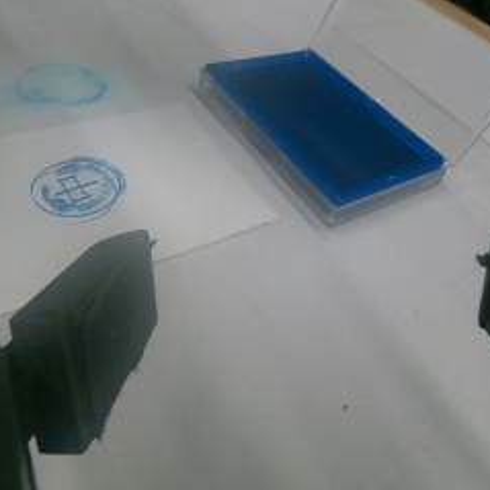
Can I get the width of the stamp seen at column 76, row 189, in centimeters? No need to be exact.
4 cm
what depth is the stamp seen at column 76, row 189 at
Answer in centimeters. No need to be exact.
21 cm
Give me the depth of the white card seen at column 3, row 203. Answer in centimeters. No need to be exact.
19 cm
